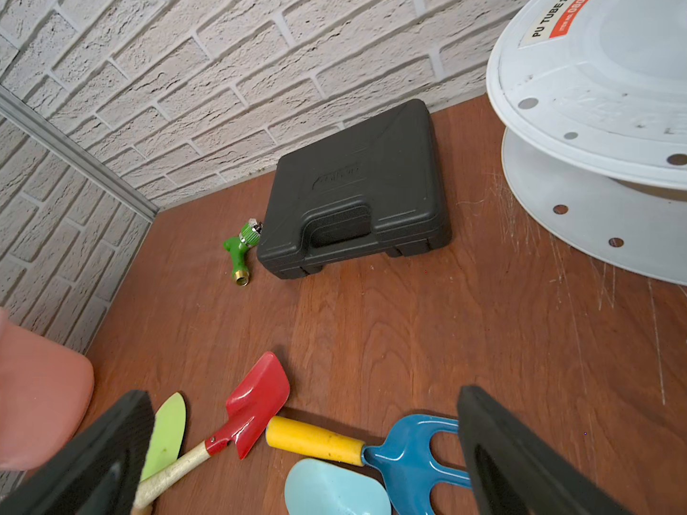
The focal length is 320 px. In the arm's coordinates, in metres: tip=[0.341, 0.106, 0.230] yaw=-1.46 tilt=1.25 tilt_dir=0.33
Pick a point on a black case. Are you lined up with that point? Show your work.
Black case: pixel (357, 195)
Where the gripper would land if lowered straight down: (477, 483)
Error right in the image ~ -0.037 m
Error up in the image ~ 0.245 m
Image right, in the arm's axes = (cos(yaw), sin(yaw)) = (cos(-1.46), sin(-1.46)) = (0.111, -0.994)
Image up, in the arm's axes = (-sin(yaw), cos(yaw)) = (0.994, 0.111)
Move = error right * image right + error up * image up = -0.037 * (0.111, -0.994) + 0.245 * (0.994, 0.111) = (0.239, 0.064) m
Target = tip + move = (0.341, 0.106) + (0.239, 0.064) = (0.580, 0.170) m
Length of the move = sqrt(0.239**2 + 0.064**2) = 0.247 m
Lined up (within 0.02 m)? 0.247 >= 0.02, so no
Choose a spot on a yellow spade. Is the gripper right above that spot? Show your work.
Yellow spade: pixel (166, 436)
Where the gripper would land if lowered straight down: (477, 483)
Error right in the image ~ -0.377 m
Error up in the image ~ 0.061 m
Image right, in the arm's axes = (cos(yaw), sin(yaw)) = (cos(-1.46), sin(-1.46)) = (0.111, -0.994)
Image up, in the arm's axes = (-sin(yaw), cos(yaw)) = (0.994, 0.111)
Move = error right * image right + error up * image up = -0.377 * (0.111, -0.994) + 0.061 * (0.994, 0.111) = (0.019, 0.382) m
Target = tip + move = (0.341, 0.106) + (0.019, 0.382) = (0.360, 0.488) m
Length of the move = sqrt(0.019**2 + 0.382**2) = 0.382 m
Lined up (within 0.02 m)? 0.382 >= 0.02, so no
